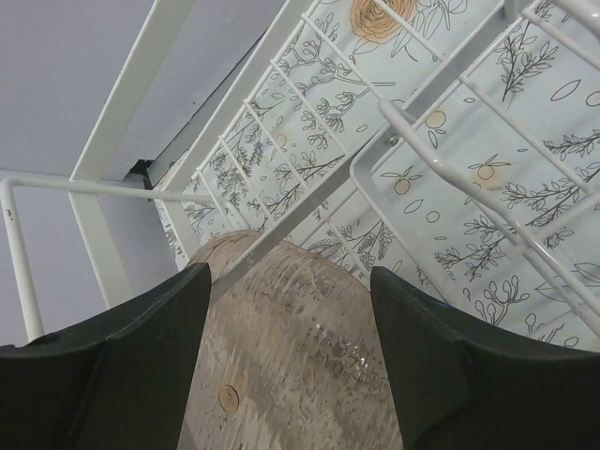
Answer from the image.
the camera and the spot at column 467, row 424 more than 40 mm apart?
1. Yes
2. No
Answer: 1
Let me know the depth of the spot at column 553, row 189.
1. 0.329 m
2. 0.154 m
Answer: 2
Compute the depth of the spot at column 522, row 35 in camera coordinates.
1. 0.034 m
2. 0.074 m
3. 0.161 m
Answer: 3
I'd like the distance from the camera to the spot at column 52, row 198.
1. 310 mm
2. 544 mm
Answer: 1
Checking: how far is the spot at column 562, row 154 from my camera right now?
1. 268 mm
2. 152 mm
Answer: 2
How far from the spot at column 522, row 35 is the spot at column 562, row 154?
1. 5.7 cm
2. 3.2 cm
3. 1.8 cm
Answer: 1
